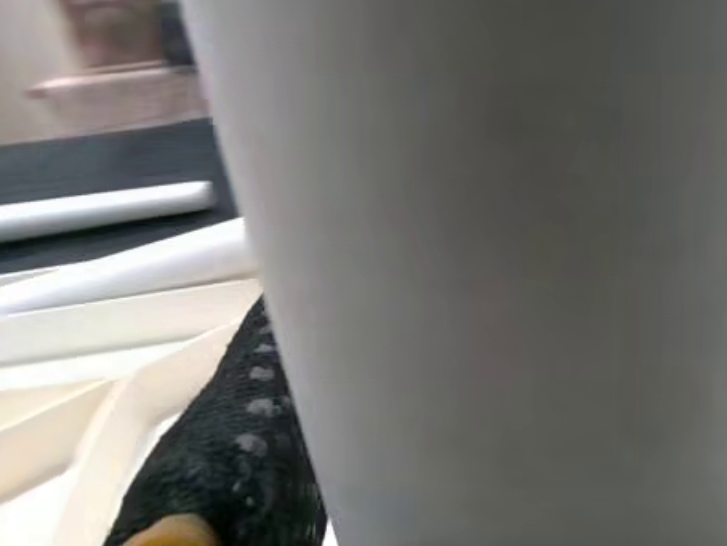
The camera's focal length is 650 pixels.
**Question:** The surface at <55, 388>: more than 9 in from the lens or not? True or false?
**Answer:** true

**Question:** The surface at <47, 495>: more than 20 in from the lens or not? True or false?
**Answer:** false

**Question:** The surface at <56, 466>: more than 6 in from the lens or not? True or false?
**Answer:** true

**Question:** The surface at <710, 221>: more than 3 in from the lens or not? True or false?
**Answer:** false

